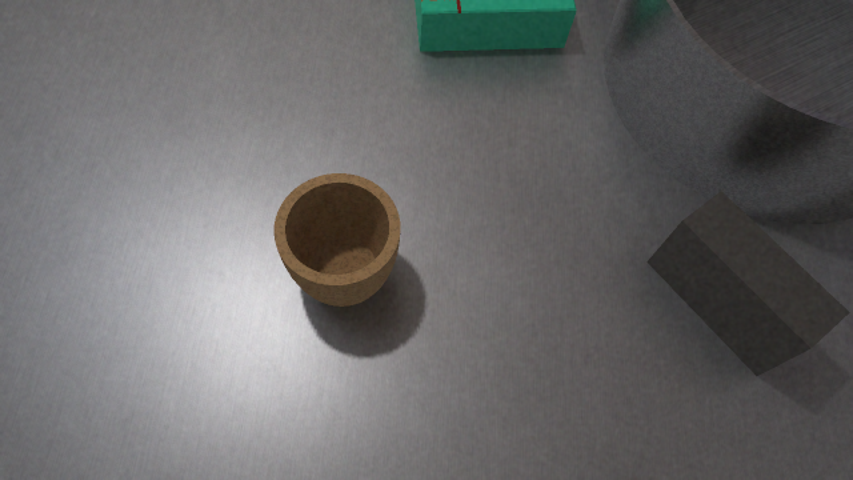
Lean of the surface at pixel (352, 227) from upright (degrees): 16
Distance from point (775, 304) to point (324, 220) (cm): 17.5
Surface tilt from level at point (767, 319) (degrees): 90
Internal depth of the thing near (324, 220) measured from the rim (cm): 3.6
